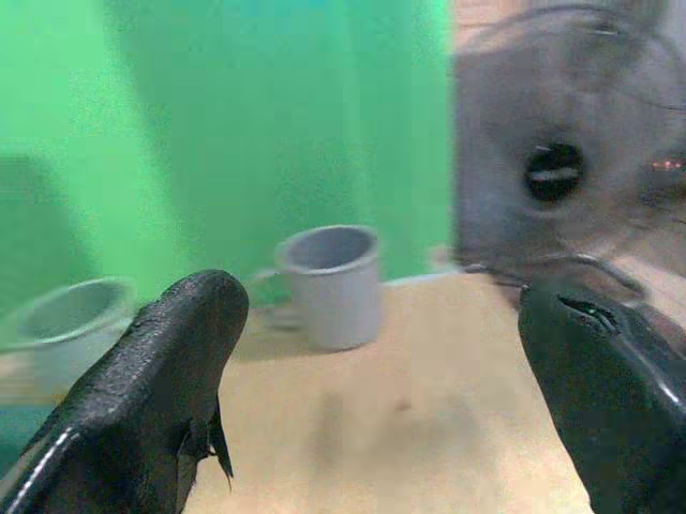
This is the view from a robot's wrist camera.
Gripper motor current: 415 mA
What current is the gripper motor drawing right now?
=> 415 mA
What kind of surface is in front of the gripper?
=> A light tan tabletop
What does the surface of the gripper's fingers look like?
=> Black, shiny and wrinkled
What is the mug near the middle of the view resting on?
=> The tan tabletop
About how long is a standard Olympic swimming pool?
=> 50 metres
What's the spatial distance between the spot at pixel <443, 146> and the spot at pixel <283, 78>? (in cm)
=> 15.5
